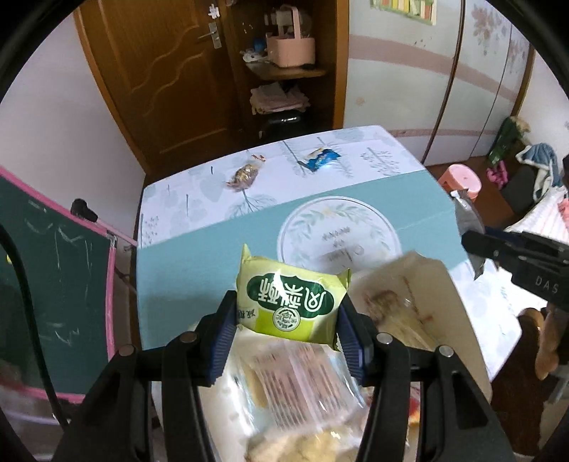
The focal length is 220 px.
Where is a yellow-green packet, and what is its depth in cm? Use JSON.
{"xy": [290, 302], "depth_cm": 9.5}
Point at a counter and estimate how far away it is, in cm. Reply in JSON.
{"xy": [373, 149], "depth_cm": 44.9}
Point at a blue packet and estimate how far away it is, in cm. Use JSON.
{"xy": [322, 158], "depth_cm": 41.1}
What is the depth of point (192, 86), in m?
1.019
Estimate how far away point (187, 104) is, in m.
1.110
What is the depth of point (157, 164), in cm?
139.5
